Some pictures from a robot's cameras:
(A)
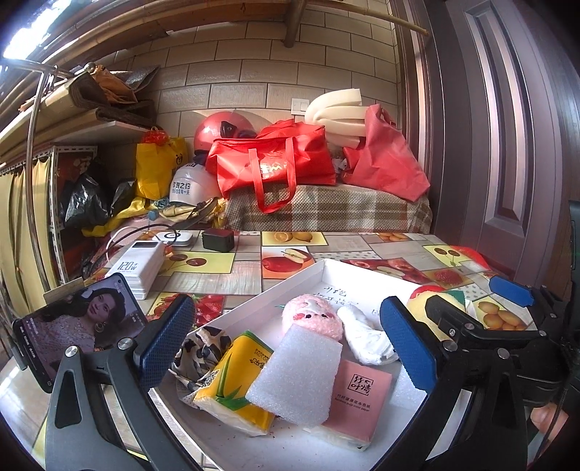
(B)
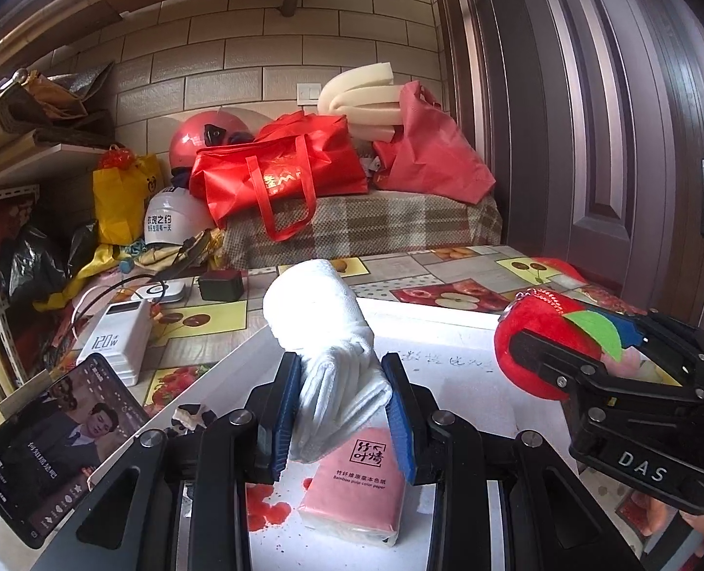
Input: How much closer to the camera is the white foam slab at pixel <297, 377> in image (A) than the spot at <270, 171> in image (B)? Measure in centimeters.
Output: 48.4 centimeters
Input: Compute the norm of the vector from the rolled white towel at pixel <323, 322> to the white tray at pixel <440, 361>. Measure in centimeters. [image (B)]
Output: 19.9 centimeters
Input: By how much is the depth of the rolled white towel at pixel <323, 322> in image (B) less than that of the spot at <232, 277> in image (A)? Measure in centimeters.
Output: 23.7 centimeters
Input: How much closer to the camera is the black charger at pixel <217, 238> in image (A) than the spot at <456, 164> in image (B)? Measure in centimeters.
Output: 21.8 centimeters
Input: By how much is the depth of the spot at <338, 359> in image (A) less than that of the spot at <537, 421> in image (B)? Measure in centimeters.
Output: 3.7 centimeters
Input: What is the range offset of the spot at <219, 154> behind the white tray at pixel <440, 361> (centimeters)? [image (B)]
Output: 31.2 centimeters
